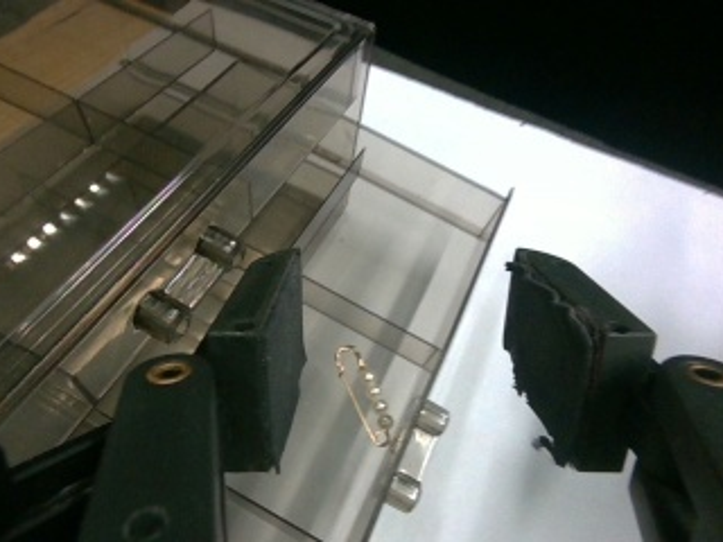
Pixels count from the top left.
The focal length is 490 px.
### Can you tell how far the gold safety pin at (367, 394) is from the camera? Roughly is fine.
21 cm

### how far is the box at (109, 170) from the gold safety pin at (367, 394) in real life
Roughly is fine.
13 cm

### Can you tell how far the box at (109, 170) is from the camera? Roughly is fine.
17 cm

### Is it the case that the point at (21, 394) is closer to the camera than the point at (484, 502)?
Yep

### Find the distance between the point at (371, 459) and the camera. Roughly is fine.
20 cm

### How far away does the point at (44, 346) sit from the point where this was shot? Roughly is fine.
10 cm

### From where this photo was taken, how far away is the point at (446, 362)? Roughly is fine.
23 cm

